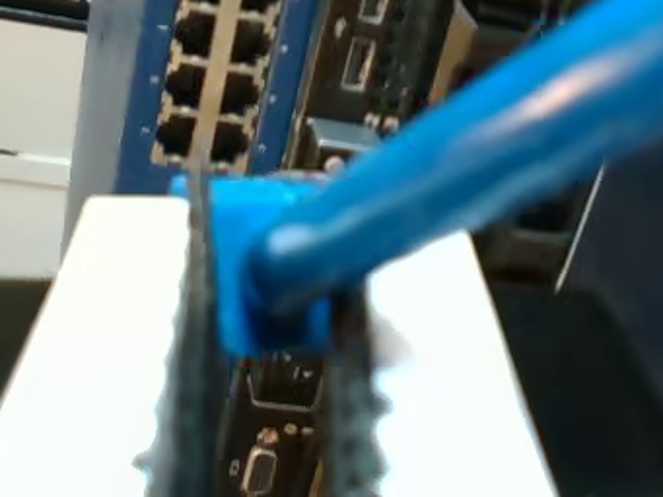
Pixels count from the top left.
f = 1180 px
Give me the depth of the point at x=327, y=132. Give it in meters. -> I'd estimate 0.297 m.
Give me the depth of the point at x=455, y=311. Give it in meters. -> I'd estimate 0.091 m.
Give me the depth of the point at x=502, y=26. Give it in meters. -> I'd estimate 0.297 m.
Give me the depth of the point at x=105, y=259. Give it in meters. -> I'd estimate 0.097 m.
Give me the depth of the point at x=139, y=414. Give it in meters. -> I'd estimate 0.077 m.
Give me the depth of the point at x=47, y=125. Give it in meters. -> I'd estimate 3.044 m.
